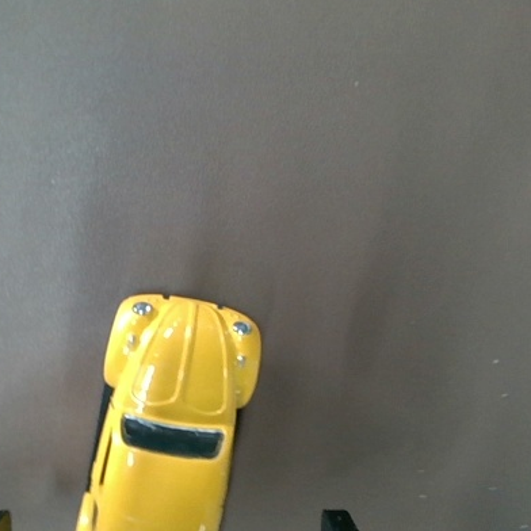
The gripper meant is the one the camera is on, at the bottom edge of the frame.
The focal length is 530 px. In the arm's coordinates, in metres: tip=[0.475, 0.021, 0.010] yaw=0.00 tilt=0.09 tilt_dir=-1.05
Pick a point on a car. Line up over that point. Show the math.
Car: at (165, 453)
Going straight down, the gripper lands at: (167, 520)
Offset right in the image ≈ 0.001 m
Offset up in the image ≈ 0.027 m
Image right, in the arm's axes = (cos(yaw), sin(yaw)) = (cos(0.00), sin(0.00)) = (1.000, 0.000)
Image up, in the arm's axes = (-sin(yaw), cos(yaw)) = (0.000, 1.000)
Move = offset right × image right + offset up × image up = 0.001 × (1.000, 0.000) + 0.027 × (0.000, 1.000) = (0.001, 0.027) m
New position = tip + move = (0.475, 0.021) + (0.001, 0.027) = (0.476, 0.048) m
Distance to move = √(0.001² + 0.027²) = 0.027 m
Lined up before the move (within 0.02 m)? 0.027 ≥ 0.02, so no
